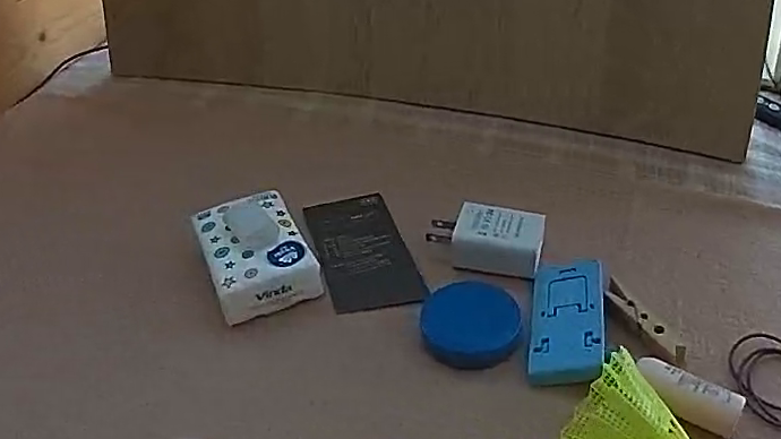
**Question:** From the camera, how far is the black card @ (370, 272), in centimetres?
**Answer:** 38.4 centimetres

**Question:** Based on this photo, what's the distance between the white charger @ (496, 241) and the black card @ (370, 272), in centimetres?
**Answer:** 7.1 centimetres

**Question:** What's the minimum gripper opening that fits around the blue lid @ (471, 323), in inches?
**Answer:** 2.0 inches

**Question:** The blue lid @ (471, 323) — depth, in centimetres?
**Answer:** 33.6 centimetres

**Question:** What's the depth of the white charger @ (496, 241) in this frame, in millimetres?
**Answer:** 363 millimetres

